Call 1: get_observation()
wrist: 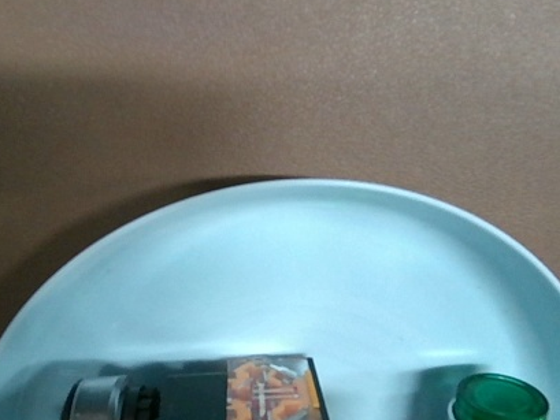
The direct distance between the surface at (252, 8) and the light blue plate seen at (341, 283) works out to 7.5 cm.
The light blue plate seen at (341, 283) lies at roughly 14.9 cm from the camera.
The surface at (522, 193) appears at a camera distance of 15.4 cm.
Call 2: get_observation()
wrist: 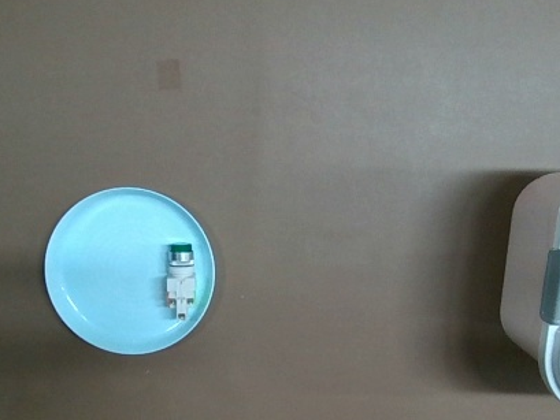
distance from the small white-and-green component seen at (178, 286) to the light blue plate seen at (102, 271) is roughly 9.4 cm
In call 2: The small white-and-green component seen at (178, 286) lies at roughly 54.8 cm from the camera.
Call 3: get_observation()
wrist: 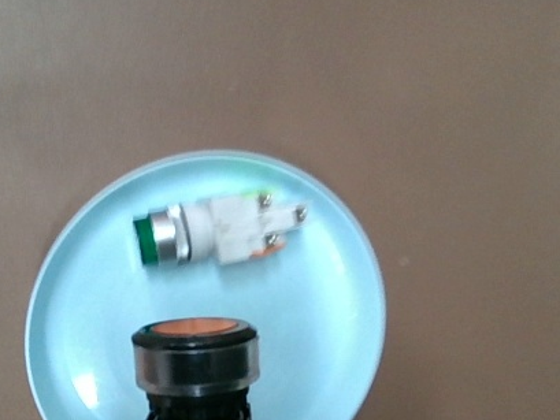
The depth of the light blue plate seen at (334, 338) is 29.7 cm.
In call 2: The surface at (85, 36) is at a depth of 55.8 cm.
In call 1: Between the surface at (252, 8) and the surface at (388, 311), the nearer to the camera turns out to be the surface at (252, 8).
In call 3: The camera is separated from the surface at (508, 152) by 33.2 cm.
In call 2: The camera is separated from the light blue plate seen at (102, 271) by 57.0 cm.
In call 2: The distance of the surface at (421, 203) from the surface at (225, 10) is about 29.4 cm.
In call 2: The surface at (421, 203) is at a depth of 60.3 cm.
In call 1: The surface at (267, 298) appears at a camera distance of 14.8 cm.
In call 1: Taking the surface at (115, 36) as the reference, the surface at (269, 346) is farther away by 2.3 cm.
